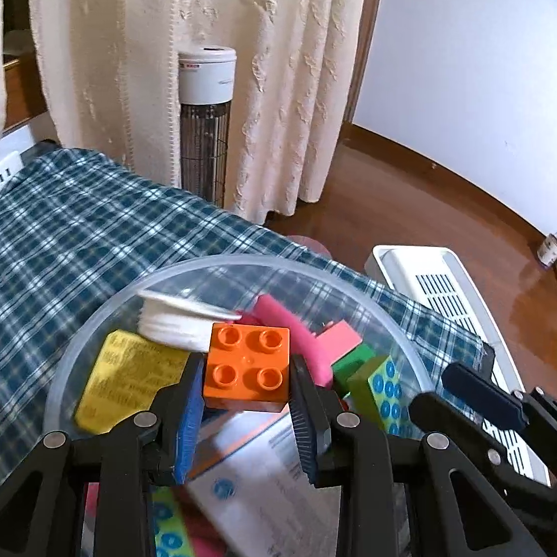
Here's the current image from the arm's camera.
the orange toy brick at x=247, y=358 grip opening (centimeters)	3.0
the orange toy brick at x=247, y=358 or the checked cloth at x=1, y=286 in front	orange toy brick
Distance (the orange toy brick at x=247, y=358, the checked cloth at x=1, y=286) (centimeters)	24.5
